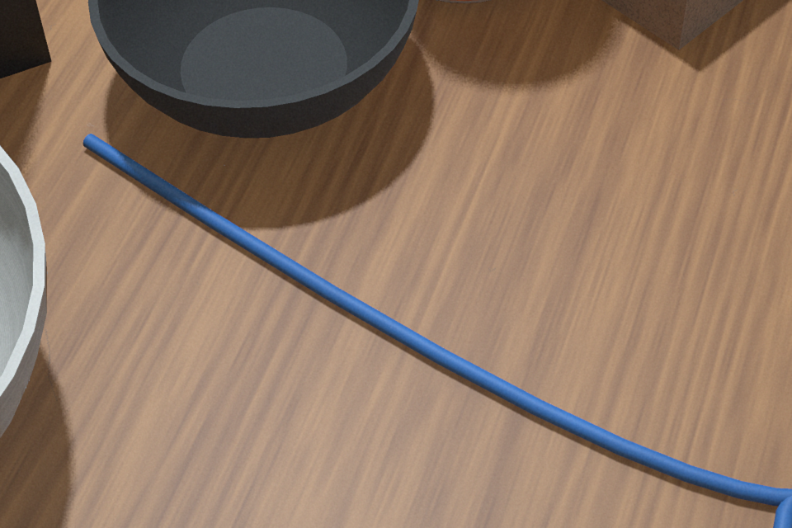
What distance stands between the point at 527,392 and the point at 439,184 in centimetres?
8.2

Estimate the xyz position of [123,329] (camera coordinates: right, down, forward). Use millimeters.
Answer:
(-81, 19, 492)

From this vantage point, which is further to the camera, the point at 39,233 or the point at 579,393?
the point at 579,393

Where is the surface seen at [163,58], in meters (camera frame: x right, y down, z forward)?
(-0.077, -0.068, 0.549)

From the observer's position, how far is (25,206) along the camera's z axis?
1.464 ft

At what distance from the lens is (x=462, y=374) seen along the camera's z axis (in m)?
0.48

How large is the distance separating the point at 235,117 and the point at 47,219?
0.233 feet

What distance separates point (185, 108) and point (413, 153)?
3.05 inches

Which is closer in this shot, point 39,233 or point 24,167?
point 39,233

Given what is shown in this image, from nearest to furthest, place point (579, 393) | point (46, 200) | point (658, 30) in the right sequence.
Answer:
1. point (579, 393)
2. point (46, 200)
3. point (658, 30)

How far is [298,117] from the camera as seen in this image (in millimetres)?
501

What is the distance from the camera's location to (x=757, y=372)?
47.8cm

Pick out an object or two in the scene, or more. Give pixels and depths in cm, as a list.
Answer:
- bowl [252,58]: 55.4 cm

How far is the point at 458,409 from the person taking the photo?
1.549ft

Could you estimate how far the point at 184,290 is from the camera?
1.641 feet

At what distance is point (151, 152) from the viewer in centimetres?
53.5

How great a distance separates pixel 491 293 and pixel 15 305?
0.456ft

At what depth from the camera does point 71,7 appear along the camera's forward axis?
1.893ft
